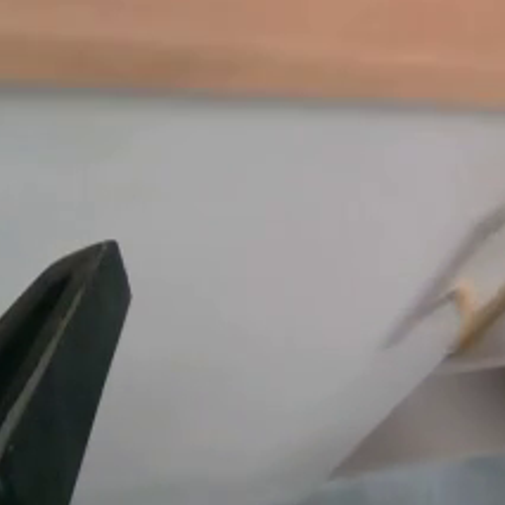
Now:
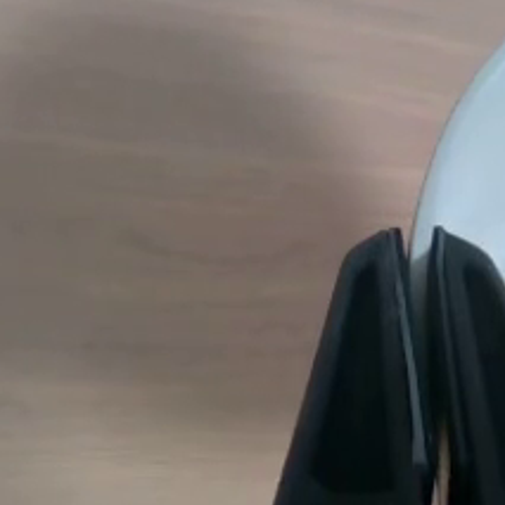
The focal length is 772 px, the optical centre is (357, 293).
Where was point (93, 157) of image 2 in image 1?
out of view
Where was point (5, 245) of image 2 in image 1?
out of view
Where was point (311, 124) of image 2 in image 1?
out of view
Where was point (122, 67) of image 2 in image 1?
out of view
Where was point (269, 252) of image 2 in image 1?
out of view
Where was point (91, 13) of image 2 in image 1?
out of view
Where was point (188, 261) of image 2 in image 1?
out of view
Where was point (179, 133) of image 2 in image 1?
out of view
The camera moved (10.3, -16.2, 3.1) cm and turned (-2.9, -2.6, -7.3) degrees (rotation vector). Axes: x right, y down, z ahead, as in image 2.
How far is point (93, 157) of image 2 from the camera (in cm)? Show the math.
Same point in image 1: out of view, so can't triangulate
Depth by eye ~ 21.9 cm
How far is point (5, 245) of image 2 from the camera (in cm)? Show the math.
Same point in image 1: out of view, so can't triangulate
Depth by eye ~ 19.7 cm
